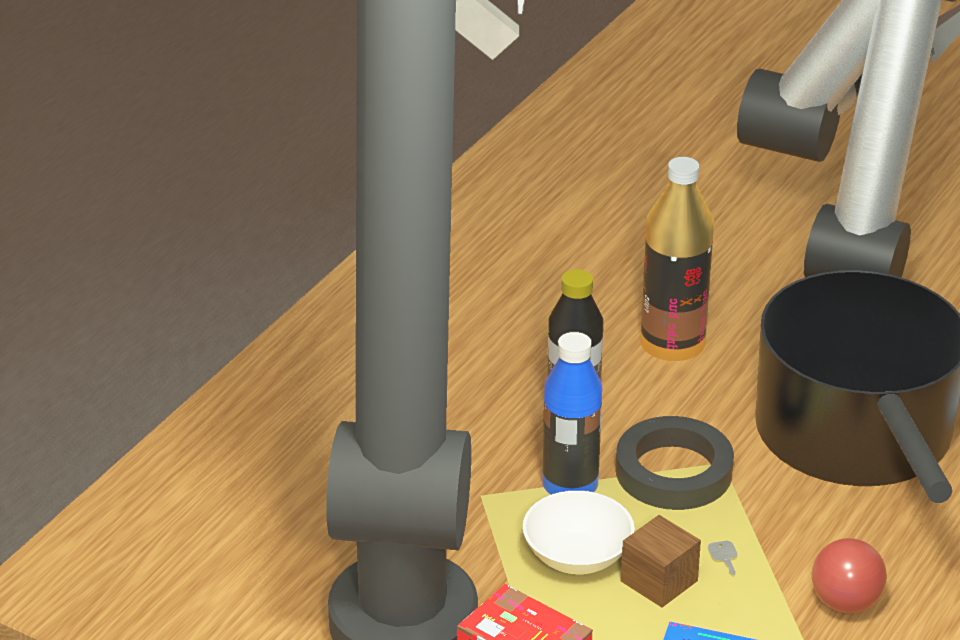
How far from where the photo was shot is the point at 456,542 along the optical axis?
1967 millimetres

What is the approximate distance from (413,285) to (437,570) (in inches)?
11.28

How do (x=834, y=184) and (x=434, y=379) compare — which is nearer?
(x=434, y=379)

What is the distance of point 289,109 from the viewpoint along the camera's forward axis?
4546 millimetres

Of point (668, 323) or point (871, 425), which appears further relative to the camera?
point (668, 323)

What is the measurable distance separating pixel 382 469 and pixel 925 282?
0.82 metres

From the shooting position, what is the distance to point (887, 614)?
210.9 centimetres

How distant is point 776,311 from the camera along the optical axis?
231.8 centimetres

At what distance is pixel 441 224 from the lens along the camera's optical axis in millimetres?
1870

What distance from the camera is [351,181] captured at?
4.34 m

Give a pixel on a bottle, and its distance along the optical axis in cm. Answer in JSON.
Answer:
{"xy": [677, 267], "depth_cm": 234.1}

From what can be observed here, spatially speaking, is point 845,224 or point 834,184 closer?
point 845,224

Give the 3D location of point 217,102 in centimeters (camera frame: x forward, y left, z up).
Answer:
(456.7, 51.1, 42.3)

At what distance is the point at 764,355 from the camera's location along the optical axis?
2.25 meters

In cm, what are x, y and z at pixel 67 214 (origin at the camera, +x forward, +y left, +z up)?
(425.0, 74.7, 19.1)

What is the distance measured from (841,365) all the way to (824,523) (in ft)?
0.80

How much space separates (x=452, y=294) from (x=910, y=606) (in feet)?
2.09

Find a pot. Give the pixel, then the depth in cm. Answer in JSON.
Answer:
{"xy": [860, 353], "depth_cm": 239.4}

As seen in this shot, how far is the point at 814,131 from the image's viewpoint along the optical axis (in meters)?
2.42
